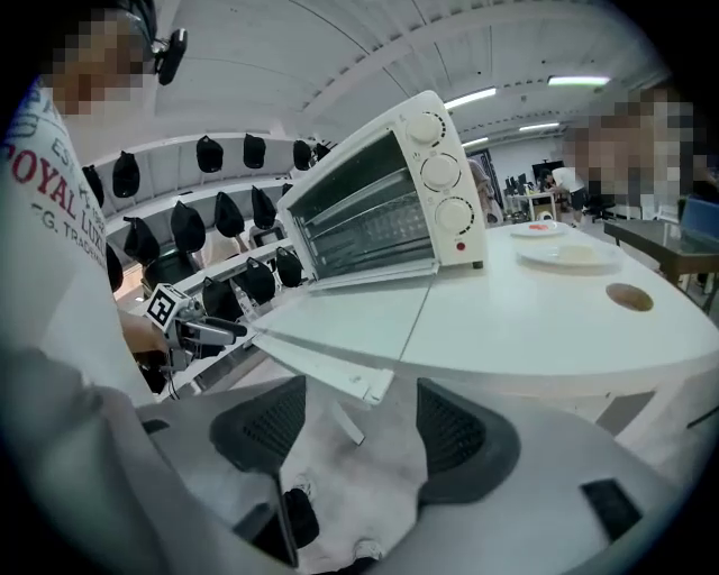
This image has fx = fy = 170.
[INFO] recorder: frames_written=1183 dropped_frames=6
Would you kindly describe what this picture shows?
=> A wide-angle view past two dark gripper fingers shows a tilted white toaster oven on a white table, with plates to the right, a person in a printed white shirt on the left, and shelves of black items in the background.
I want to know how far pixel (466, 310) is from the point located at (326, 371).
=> 16 cm.
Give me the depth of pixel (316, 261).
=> 45 cm.
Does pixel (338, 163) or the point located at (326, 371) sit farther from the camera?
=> Pixel (338, 163).
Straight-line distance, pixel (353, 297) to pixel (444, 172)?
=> 26 cm.
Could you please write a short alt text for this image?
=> Fisheye view of a white toaster oven on a white table, seen from above a gripper in a workshop-like room.
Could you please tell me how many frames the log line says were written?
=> The log line says 1183 frames were written.
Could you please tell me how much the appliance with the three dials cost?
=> Sorry, the photo can't show that.
